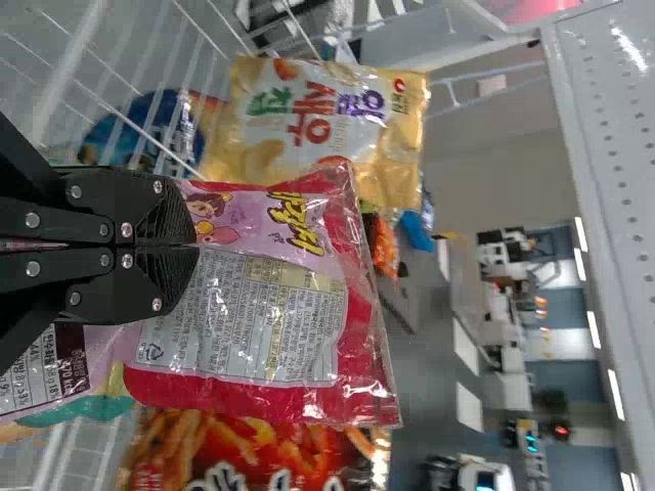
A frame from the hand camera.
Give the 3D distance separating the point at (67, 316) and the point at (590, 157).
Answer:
Estimated: 383 millimetres.
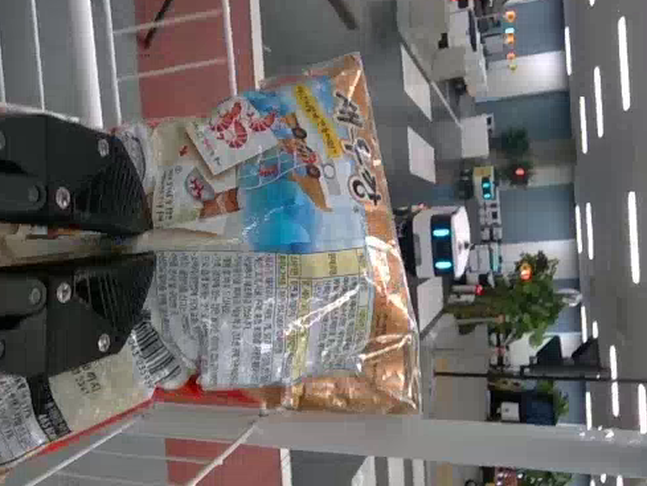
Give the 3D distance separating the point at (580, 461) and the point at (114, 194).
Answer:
Estimated: 222 millimetres.
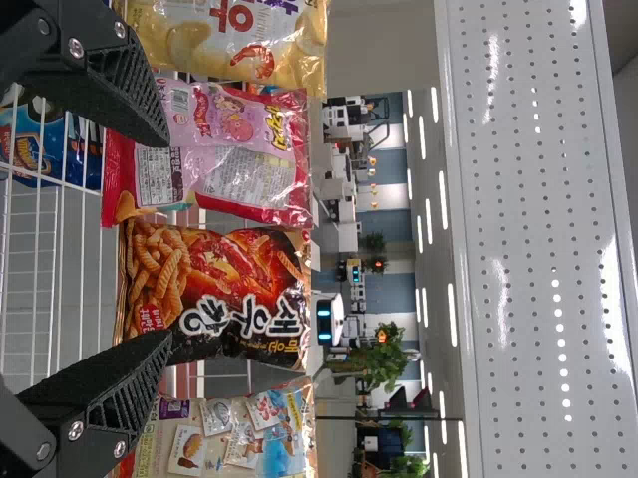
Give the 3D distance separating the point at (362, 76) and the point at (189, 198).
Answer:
Estimated: 2064 millimetres.
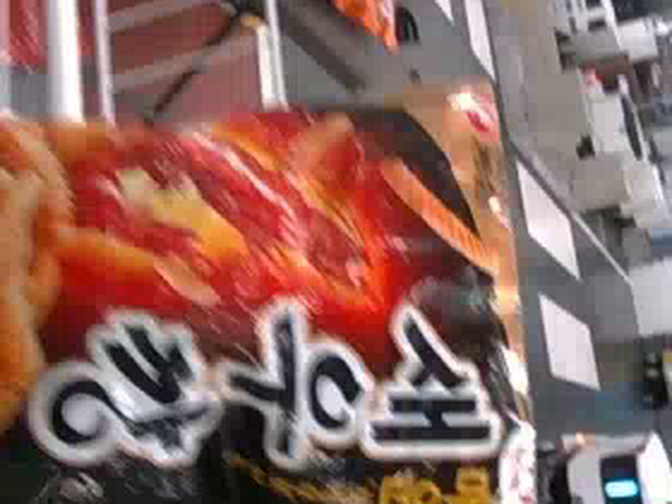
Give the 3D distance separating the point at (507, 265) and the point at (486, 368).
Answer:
Estimated: 37 millimetres.
